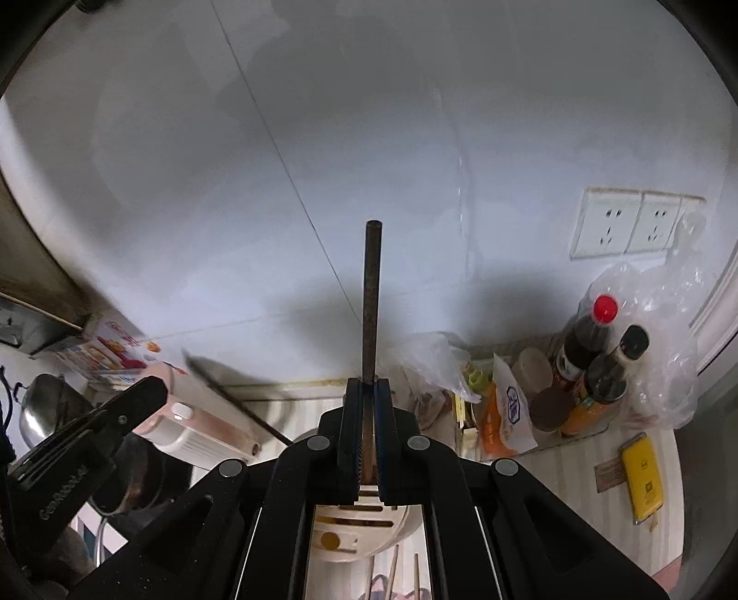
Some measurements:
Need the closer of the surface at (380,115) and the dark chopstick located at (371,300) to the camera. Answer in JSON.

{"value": "dark chopstick located at (371,300)"}

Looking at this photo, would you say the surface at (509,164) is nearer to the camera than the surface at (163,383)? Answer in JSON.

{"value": false}

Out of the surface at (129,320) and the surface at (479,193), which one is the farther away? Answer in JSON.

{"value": "surface at (129,320)"}

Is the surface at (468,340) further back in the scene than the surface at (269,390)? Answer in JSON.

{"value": false}

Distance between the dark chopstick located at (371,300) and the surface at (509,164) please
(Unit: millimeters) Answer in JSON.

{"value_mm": 179}

